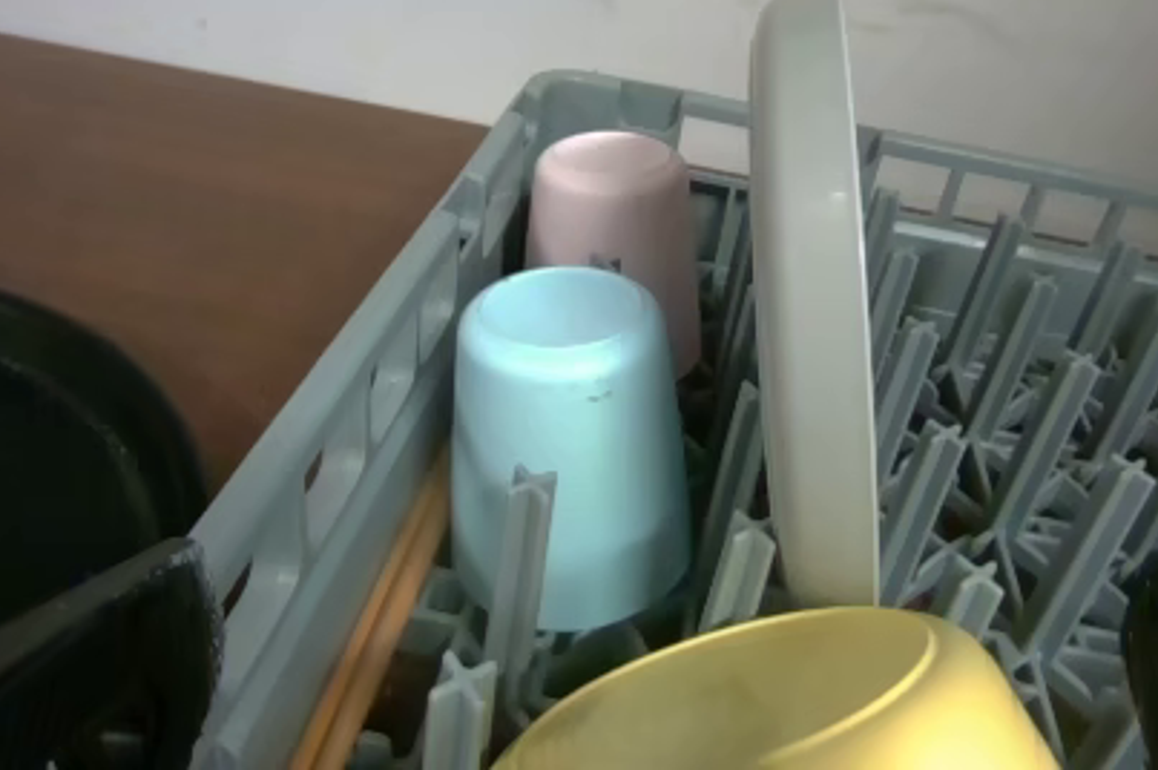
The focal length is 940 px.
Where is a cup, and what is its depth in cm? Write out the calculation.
Position in the image: (567, 409)
Endpoints: (570, 268), (570, 630)
Size in pixels = 630 - 268 = 362 px
Actual size ≈ 10.1 cm
Depth = focal length * actual size / size in pixels = 940 * 10.1 / 362 = 26.2 cm
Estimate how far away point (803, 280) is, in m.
0.187
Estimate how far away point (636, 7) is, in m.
0.583
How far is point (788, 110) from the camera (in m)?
0.197
